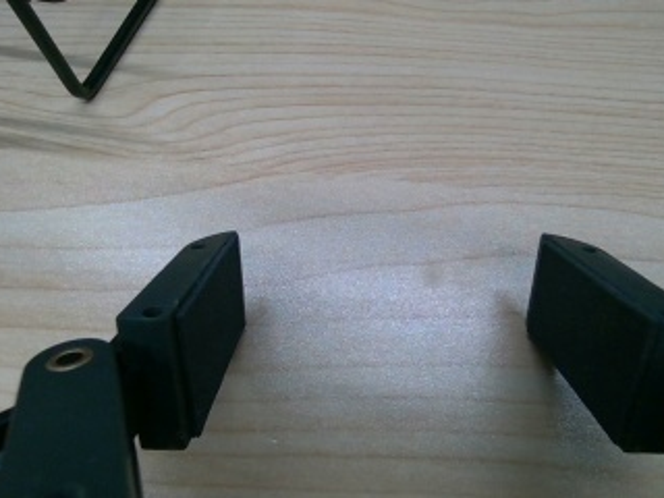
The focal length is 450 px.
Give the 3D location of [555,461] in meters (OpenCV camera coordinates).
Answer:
(0.046, 0.044, 0.090)

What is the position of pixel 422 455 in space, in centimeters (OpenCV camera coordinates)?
(1.9, 4.2, 9.2)

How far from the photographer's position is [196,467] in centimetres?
9.2

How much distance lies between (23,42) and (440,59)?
14.1 centimetres

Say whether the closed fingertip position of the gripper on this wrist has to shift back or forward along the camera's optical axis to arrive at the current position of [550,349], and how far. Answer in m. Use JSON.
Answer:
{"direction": "back", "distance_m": 0.021}

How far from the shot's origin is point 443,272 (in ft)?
0.36

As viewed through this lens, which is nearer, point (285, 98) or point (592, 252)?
point (592, 252)

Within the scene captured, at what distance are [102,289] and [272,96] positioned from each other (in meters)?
0.07

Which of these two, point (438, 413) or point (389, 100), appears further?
point (389, 100)

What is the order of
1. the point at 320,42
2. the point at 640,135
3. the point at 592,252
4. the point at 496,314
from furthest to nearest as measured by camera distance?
the point at 320,42 → the point at 640,135 → the point at 496,314 → the point at 592,252

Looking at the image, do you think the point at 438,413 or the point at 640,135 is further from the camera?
the point at 640,135

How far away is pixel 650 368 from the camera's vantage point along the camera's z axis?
6.1 cm

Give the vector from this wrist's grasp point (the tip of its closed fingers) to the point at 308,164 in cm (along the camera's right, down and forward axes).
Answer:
(-2.0, -3.0, 1.6)

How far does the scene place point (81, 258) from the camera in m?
0.12

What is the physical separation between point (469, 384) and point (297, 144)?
0.263 ft

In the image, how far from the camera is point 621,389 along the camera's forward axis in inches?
2.57

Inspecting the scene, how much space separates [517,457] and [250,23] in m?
0.15

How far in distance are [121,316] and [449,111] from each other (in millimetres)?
110

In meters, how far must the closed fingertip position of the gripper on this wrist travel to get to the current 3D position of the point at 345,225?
0.02

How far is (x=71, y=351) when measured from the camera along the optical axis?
0.208 ft

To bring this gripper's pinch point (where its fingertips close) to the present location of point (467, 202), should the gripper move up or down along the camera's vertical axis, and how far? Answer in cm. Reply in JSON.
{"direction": "up", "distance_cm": 1.9}

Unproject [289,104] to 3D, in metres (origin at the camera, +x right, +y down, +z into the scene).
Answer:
(-0.013, -0.044, 0.139)

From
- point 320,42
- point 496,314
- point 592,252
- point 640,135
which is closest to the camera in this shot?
point 592,252

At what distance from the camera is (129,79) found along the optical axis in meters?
0.15

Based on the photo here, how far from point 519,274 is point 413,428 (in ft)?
0.15

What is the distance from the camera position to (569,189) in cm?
12.2

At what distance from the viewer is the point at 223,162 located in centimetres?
12.9
